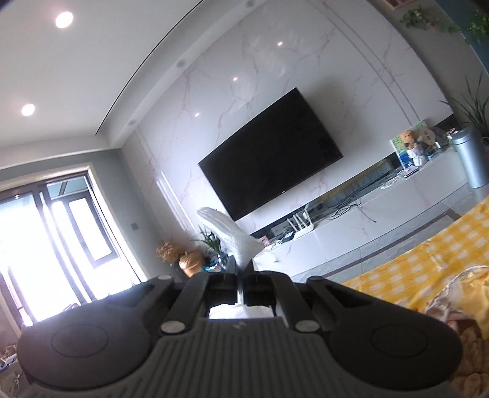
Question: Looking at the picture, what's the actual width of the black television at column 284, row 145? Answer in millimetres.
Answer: Approximately 660 millimetres

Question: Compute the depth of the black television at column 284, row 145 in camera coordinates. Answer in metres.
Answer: Approximately 1.794 metres

